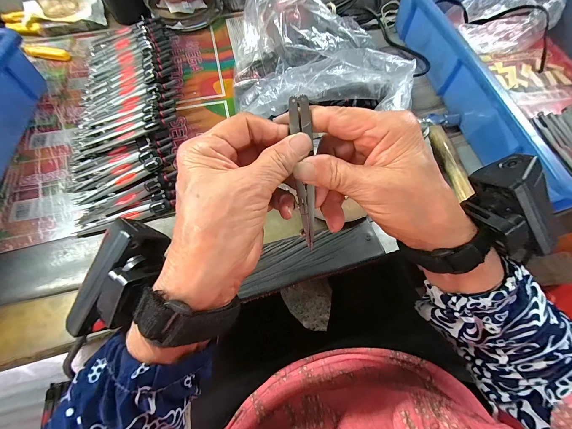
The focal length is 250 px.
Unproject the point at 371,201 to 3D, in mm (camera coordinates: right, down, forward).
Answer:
(54, -8, 155)

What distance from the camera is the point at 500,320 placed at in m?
0.186

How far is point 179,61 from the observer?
1.383 feet

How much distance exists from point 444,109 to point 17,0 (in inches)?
30.55

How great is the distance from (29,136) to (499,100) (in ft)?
2.001

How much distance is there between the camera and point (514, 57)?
431 millimetres

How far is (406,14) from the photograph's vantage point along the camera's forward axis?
412 mm

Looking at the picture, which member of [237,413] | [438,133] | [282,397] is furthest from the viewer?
[438,133]

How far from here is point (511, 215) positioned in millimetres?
154

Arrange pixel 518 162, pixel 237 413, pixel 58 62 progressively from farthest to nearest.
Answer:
1. pixel 58 62
2. pixel 237 413
3. pixel 518 162

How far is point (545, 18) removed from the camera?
40.7cm

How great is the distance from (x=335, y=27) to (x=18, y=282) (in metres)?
0.503

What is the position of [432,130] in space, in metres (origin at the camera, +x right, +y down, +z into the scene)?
(0.204, -0.116, 0.342)

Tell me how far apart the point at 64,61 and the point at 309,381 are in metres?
0.622

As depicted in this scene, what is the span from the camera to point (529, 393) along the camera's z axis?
0.670ft

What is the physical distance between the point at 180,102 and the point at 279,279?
309 mm

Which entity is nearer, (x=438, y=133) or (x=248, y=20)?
(x=438, y=133)

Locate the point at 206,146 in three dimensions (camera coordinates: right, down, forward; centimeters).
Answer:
(-4.8, -4.1, 14.7)

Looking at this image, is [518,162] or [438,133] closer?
[518,162]

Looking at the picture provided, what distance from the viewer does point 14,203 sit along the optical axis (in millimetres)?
304

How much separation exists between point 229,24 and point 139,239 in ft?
1.635

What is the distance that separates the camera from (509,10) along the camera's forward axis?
449 mm
